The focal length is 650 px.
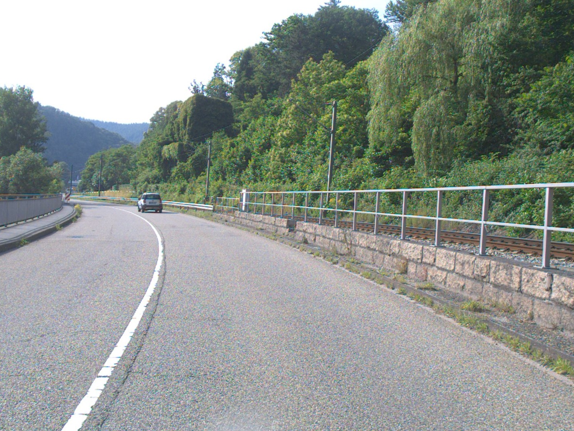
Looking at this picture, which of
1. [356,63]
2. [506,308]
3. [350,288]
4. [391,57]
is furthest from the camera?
[356,63]

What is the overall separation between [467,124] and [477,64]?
12.5 feet

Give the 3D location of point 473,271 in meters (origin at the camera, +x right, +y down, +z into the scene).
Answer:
(2.87, 0.83, 10.25)

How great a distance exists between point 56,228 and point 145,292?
19222 mm

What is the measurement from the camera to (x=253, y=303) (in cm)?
979

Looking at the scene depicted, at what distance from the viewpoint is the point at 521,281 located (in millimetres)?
8712

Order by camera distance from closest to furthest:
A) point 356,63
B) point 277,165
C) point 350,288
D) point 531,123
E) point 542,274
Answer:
point 542,274
point 350,288
point 531,123
point 356,63
point 277,165

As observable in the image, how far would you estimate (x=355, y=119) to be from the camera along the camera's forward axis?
5228 centimetres

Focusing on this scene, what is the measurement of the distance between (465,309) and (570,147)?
19.4 metres

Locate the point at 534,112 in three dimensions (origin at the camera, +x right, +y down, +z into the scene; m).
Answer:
(10.27, -4.07, 27.54)

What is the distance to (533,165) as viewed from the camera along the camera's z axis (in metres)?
28.6

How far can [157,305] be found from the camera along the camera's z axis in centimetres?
948

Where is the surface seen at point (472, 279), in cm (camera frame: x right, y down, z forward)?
(286, 94, 1022)

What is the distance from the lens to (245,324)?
8197mm

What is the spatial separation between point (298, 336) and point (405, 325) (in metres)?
1.56

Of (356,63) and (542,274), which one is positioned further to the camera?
(356,63)

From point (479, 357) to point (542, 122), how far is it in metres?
24.5

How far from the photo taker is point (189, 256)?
17213 mm

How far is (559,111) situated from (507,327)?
2114 cm

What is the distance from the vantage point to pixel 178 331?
7.64 meters

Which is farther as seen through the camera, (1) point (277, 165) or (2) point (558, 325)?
(1) point (277, 165)

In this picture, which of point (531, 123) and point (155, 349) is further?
point (531, 123)

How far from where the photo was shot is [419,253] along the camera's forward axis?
12511 millimetres
